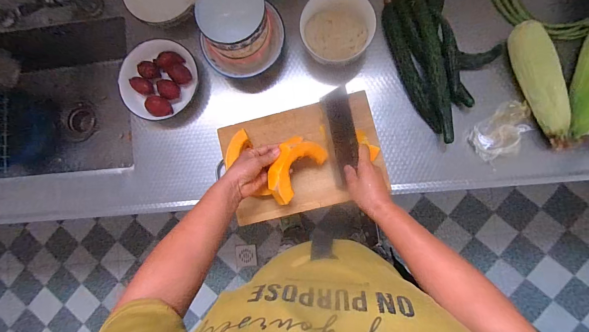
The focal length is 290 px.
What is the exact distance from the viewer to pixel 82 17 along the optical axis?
70.9 cm

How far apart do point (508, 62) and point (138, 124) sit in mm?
803

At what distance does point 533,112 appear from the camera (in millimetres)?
586

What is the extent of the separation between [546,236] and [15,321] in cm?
273.1

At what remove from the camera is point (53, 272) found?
156.0 centimetres

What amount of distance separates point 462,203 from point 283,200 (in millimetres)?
1100

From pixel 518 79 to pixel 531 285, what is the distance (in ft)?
3.70

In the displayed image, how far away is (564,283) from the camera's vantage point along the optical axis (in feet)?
4.13

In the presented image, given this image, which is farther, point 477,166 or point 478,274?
point 477,166

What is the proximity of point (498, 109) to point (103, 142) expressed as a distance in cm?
105.5

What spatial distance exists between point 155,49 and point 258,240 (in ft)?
3.31

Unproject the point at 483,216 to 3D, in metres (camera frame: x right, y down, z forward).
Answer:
(0.852, 0.226, 1.313)

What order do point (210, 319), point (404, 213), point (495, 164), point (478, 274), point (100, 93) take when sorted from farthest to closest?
point (100, 93) → point (495, 164) → point (404, 213) → point (478, 274) → point (210, 319)

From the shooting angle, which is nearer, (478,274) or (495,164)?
(478,274)

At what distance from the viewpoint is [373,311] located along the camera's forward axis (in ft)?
0.86

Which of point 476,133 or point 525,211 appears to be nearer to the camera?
point 476,133

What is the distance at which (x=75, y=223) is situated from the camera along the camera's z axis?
151.1cm

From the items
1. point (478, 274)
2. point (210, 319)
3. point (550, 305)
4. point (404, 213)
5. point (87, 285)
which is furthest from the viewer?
point (87, 285)

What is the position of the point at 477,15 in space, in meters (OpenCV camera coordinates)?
(0.393, -0.324, 0.626)

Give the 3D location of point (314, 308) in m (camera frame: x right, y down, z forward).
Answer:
(0.019, 0.132, 0.270)

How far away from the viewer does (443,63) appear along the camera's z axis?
56.8 cm

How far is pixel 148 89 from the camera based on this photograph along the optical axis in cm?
66.6

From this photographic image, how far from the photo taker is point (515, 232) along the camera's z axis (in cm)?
129.4
